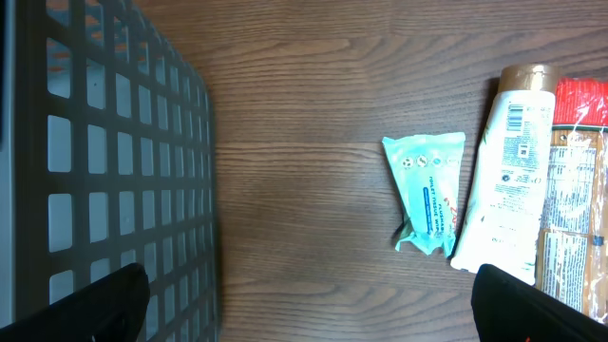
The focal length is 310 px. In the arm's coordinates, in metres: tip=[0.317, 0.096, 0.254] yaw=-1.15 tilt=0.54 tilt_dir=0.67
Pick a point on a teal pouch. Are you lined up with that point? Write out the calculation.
Teal pouch: at (423, 156)
Spot straight below the gripper: (338, 215)
Error right in the picture ≈ 0.088 m
Error up in the picture ≈ 0.065 m
Picture right, in the arm's axes = (cos(yaw), sin(yaw)) = (cos(-1.15), sin(-1.15)) = (0.408, -0.913)
Picture up, in the arm's axes = (-sin(yaw), cos(yaw)) = (0.913, 0.408)
Move = error right · picture right + error up · picture up = 0.088 · (0.408, -0.913) + 0.065 · (0.913, 0.408) = (0.095, -0.054) m
New position = tip + move = (0.317, 0.096) + (0.095, -0.054) = (0.412, 0.042) m
Length of the move = √(0.095² + (-0.054)²) = 0.109 m
Lined up (within 0.02 m)? 0.109 ≥ 0.02, so no
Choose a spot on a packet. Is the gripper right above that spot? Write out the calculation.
Packet: at (571, 265)
Spot straight below the gripper: (338, 215)
Error right in the picture ≈ 0.220 m
Error up in the picture ≈ -0.040 m
Picture right, in the arm's axes = (cos(yaw), sin(yaw)) = (cos(-1.15), sin(-1.15)) = (0.408, -0.913)
Picture up, in the arm's axes = (-sin(yaw), cos(yaw)) = (0.913, 0.408)
Move = error right · picture right + error up · picture up = 0.220 · (0.408, -0.913) + (-0.040) · (0.913, 0.408) = (0.053, -0.217) m
New position = tip + move = (0.317, 0.096) + (0.053, -0.217) = (0.370, -0.121) m
Length of the move = √(0.053² + (-0.217)²) = 0.223 m
Lined up (within 0.02 m)? 0.223 ≥ 0.02, so no
